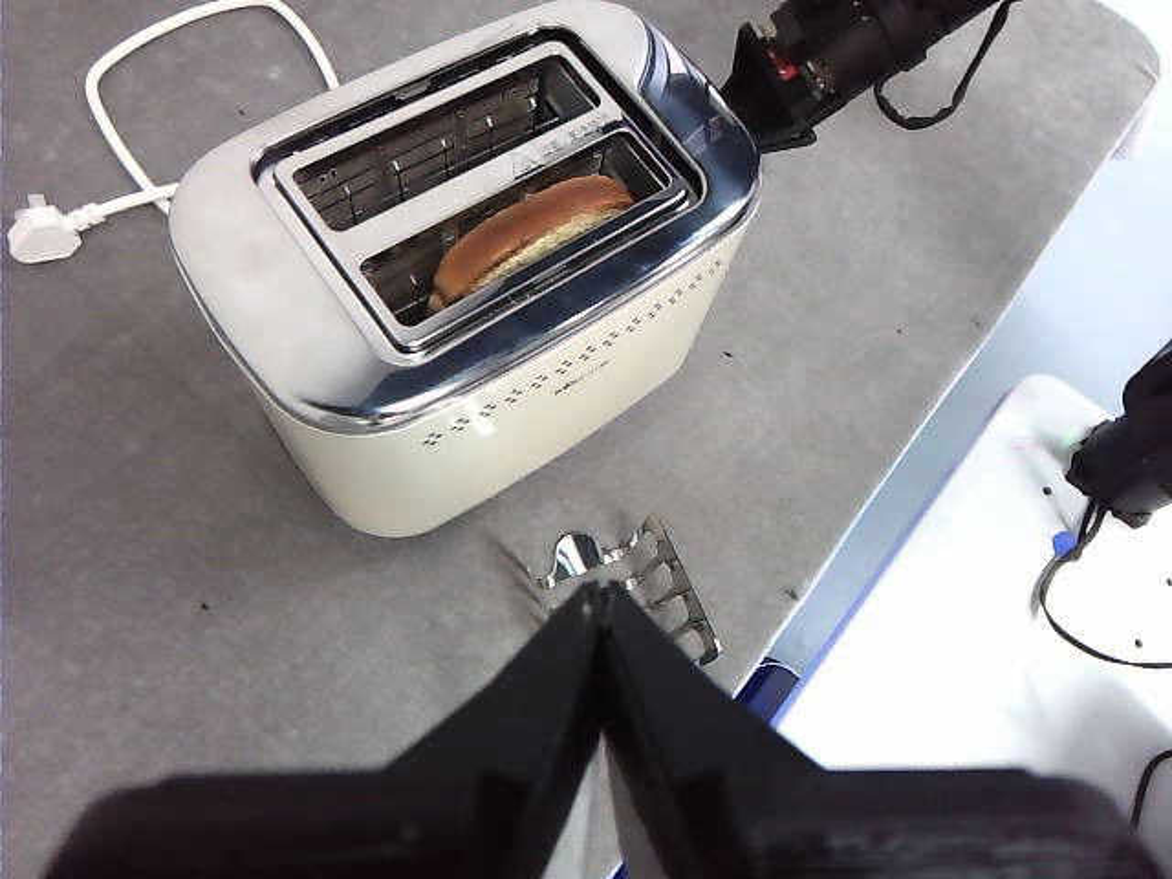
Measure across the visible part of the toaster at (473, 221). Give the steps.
True size ≈ 21.8 cm
Edges: (379, 71), (602, 426)
Size in the image = √((602 − 379)² + (426 − 71)²) = 419 px
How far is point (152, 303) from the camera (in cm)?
51.0
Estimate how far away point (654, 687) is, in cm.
9.4
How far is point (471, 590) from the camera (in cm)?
47.1
